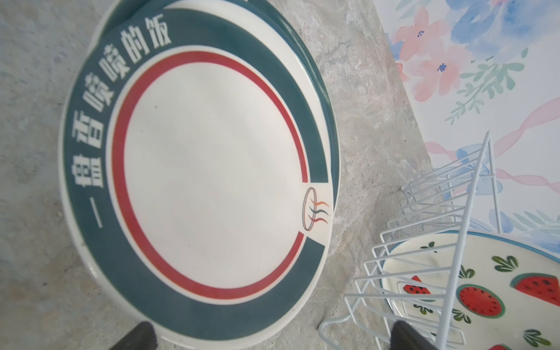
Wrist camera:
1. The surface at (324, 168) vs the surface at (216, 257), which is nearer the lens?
the surface at (216, 257)
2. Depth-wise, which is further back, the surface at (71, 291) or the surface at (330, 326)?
the surface at (330, 326)
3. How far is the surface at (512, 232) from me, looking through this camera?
about 0.597 meters
